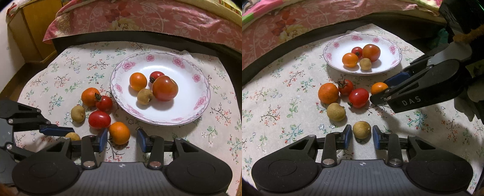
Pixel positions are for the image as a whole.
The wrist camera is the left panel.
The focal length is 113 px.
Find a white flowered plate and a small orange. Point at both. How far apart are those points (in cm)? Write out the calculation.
White flowered plate: pixel (197, 105), depth ~ 15.5 cm
Small orange: pixel (119, 133), depth ~ 14.1 cm
Offset across the image ~ 13.0 cm
Depth offset = 15.5 - 14.1 = 1.4 cm
Total distance = sqrt(offset across the image**2 + depth offset**2) = sqrt(13.0**2 + 1.4**2) = 13.1 cm
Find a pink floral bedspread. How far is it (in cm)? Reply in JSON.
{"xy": [151, 18], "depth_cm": 23.4}
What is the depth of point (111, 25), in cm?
28.3
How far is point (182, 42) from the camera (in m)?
0.249
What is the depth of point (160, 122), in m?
0.138
